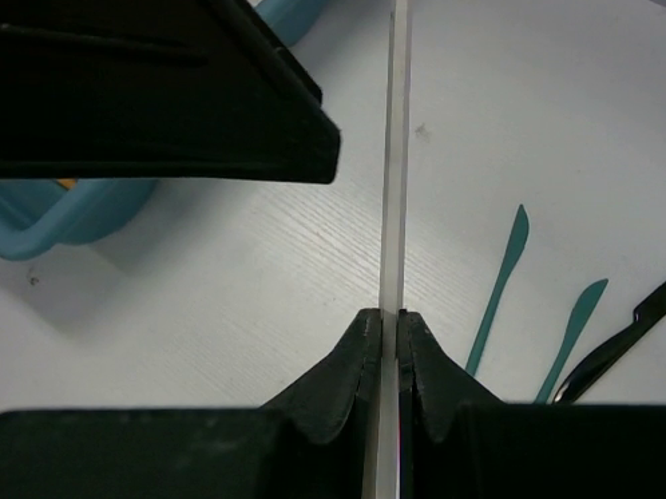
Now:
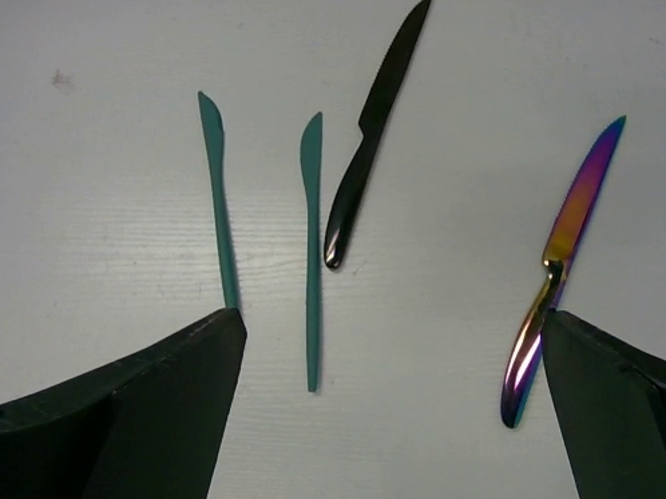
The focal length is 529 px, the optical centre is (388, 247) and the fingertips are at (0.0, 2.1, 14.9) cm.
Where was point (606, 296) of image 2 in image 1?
out of view
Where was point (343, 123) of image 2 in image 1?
[621, 300]
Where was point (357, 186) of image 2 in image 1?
[604, 360]
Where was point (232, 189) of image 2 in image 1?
[508, 296]
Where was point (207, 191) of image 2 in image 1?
[489, 286]
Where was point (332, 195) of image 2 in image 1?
[583, 354]
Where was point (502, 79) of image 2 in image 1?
out of view
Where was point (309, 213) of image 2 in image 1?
[559, 355]
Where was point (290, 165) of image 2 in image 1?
[563, 307]
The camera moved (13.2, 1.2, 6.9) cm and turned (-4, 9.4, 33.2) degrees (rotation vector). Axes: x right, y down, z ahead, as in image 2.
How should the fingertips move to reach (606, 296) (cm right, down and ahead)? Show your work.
Same point in image 1: out of view, so can't triangulate
Depth ≈ 31.8 cm
Right of the camera = (x - centre x) * depth / focal length = (606 - 388) * 31.8 / 529 = 13.1 cm
Down from the camera = (y - centre y) * depth / focal length = (296 - 247) * 31.8 / 529 = 2.9 cm
From the fingertips = (right, down, depth) - fingertips = (13.1, 2.9, 31.8) - (0.0, 2.1, 14.9) = (13.1, 0.8, 16.9) cm
Would the fingertips close on that exact spot? no
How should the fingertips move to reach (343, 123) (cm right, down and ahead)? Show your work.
Same point in image 1: (621, 300)
Lens distortion: small
With the camera's turn undone = (621, 300) rotated by (4, -9.4, -33.2) degrees = (510, 158)
Shift in x = 510 - 343 = 167 px
Pixels from centre = 510 - 388 = 122 px
Depth = (focal length * move right - pixels from centre * move ahead) / shift = (529 * 13.2 - 122 * 6.9) / 167 = (6982.8 - 841.8) / 167 = 6141 / 167 = 36.8 cm
Right of the camera = (x - centre x) * depth / focal length = (343 - 388) * 36.8 / 529 = -3.1 cm
Down from the camera = (y - centre y) * depth / focal length = (123 - 247) * 36.8 / 529 = -8.6 cm
From the fingertips = (right, down, depth) - fingertips = (-3.1, -8.6, 36.8) - (0.0, 2.1, 14.9) = (-3.1, -10.7, 21.9) cm
Would the fingertips close on that exact spot? no
